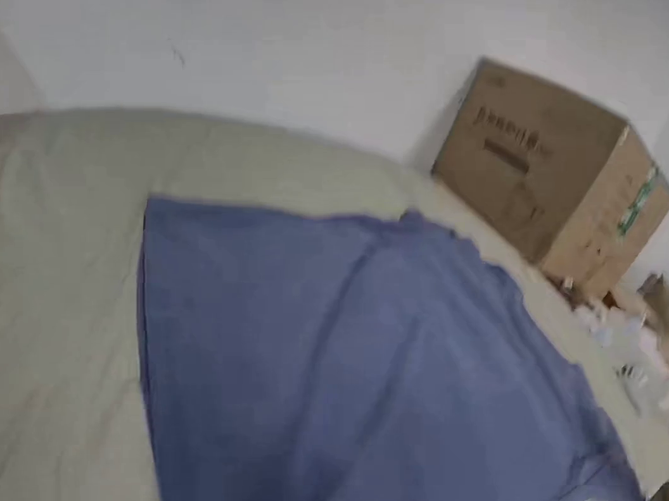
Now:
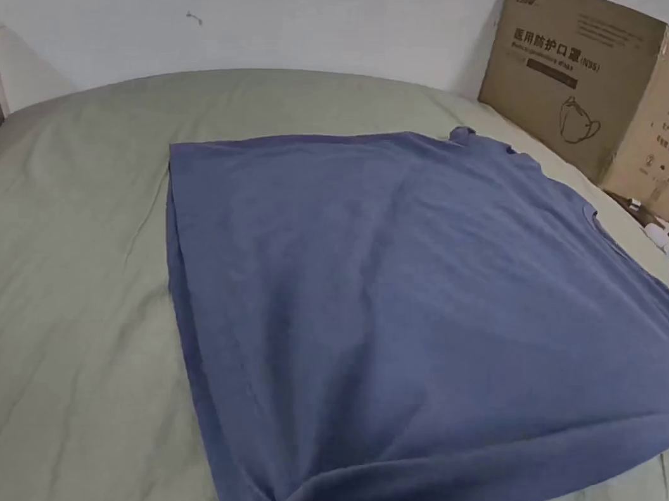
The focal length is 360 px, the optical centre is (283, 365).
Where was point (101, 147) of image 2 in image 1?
[73, 186]
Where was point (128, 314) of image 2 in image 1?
[103, 390]
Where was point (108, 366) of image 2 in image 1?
[86, 444]
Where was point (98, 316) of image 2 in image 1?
[73, 388]
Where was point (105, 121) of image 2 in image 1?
[78, 154]
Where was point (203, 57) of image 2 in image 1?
[180, 99]
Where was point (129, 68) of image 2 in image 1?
[107, 96]
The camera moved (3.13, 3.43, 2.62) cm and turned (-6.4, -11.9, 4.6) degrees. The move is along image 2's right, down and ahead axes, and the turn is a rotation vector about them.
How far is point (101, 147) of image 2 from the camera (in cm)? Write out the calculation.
In image 1: (73, 186)
Lens distortion: too large to triangulate
Depth by eye ≈ 41.9 cm
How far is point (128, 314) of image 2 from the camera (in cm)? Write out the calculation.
In image 1: (103, 390)
Lens distortion: too large to triangulate
Depth by eye ≈ 23.5 cm
